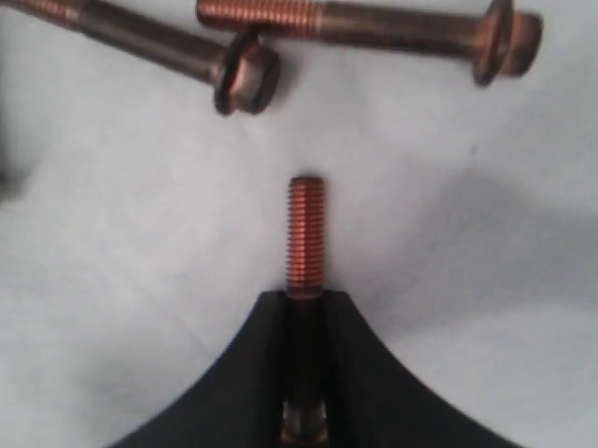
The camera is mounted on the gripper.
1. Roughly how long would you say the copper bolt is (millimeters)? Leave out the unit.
28
